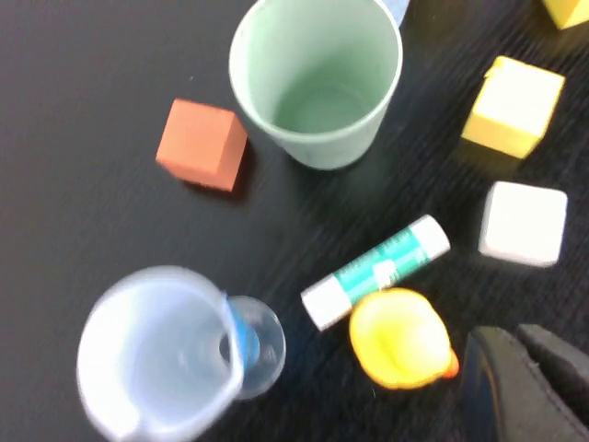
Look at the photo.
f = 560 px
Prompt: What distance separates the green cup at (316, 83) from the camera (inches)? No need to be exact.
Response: Around 14 inches.

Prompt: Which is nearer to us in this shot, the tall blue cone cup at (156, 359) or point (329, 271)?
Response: It's the tall blue cone cup at (156, 359).

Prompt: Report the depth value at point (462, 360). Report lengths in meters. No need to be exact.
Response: 0.30 meters or so.

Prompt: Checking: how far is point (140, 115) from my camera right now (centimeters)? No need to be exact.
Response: Roughly 38 centimeters.

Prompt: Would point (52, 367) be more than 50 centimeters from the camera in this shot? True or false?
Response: false

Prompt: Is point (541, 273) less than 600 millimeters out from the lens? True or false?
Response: true

